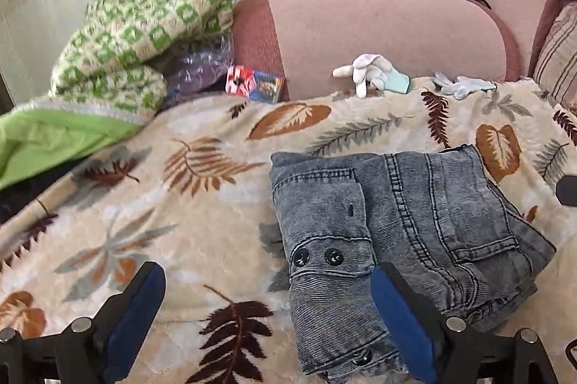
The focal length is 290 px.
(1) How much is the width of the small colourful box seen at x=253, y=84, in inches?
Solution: It's about 2.4 inches across.
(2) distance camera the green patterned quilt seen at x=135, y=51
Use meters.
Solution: The depth is 0.472 meters.
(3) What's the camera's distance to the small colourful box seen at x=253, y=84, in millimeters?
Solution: The camera is 567 millimeters from the small colourful box seen at x=253, y=84.
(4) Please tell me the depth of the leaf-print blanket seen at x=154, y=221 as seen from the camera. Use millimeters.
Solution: The camera is 335 millimeters from the leaf-print blanket seen at x=154, y=221.
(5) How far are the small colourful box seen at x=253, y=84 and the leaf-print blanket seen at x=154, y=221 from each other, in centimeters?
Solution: Around 36.0 centimeters.
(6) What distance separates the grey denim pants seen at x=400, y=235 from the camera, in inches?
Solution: Roughly 8.8 inches from the viewpoint.
